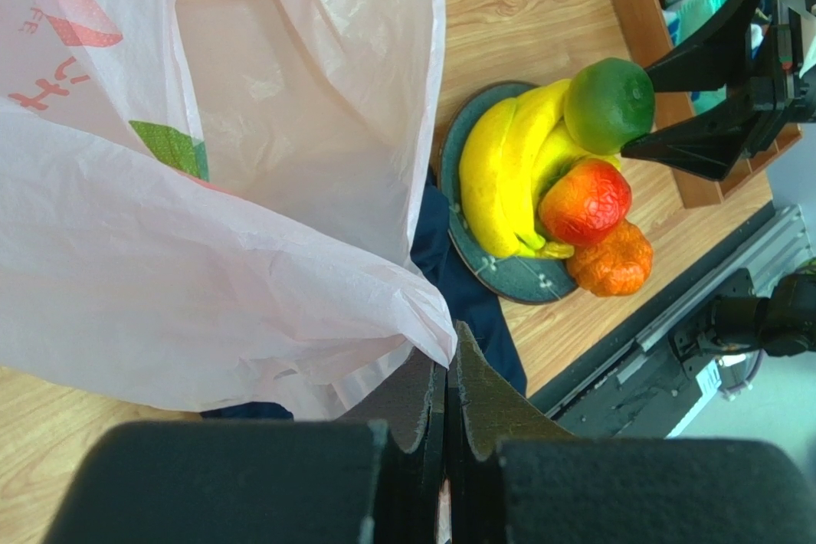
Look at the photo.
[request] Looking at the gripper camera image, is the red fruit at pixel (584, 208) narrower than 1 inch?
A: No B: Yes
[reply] A
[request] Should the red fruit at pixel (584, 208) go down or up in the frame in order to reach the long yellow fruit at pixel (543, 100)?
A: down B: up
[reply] B
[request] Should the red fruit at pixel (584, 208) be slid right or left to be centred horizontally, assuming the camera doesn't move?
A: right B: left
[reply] B
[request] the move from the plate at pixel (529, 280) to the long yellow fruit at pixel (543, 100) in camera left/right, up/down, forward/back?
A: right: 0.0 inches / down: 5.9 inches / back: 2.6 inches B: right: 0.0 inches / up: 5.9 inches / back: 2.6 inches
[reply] B
